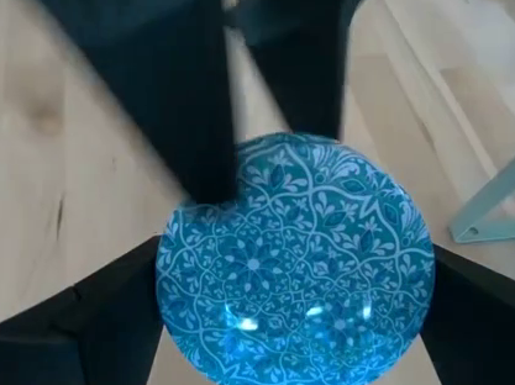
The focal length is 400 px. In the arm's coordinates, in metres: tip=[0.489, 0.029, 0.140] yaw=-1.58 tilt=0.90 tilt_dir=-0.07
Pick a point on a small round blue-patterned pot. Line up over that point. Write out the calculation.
Small round blue-patterned pot: pixel (295, 267)
Spot straight below the gripper: (292, 254)
Gap right in the picture ~ -0.004 m
Gap up in the picture ~ -0.011 m
Picture right, in the arm's axes = (cos(yaw), sin(yaw)) = (cos(-1.58), sin(-1.58)) = (-0.009, -1.000)
Picture up, in the arm's axes = (-sin(yaw), cos(yaw)) = (1.000, -0.009)
Move = gap right * picture right + gap up * picture up = -0.004 * (-0.009, -1.000) + (-0.011) * (1.000, -0.009) = (-0.011, 0.004) m
Target = tip + move = (0.489, 0.029) + (-0.011, 0.004) = (0.478, 0.033) m
Length of the move = sqrt((-0.011)**2 + 0.004**2) = 0.012 m
Lined up before the move (within 0.02 m)? 0.012 < 0.02, so yes
